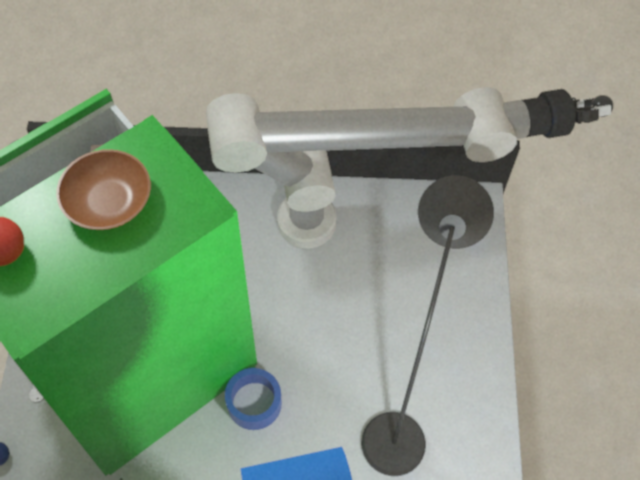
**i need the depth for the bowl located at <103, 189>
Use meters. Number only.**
1.19

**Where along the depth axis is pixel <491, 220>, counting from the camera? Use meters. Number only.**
1.48

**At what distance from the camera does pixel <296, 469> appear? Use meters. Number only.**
1.00

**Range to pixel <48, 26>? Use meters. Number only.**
2.89

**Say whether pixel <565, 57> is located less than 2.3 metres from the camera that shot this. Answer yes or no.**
No.

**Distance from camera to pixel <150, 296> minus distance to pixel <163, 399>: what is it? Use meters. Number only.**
-0.30

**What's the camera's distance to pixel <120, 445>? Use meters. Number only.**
1.50

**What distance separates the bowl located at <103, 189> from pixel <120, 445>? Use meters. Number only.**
0.52

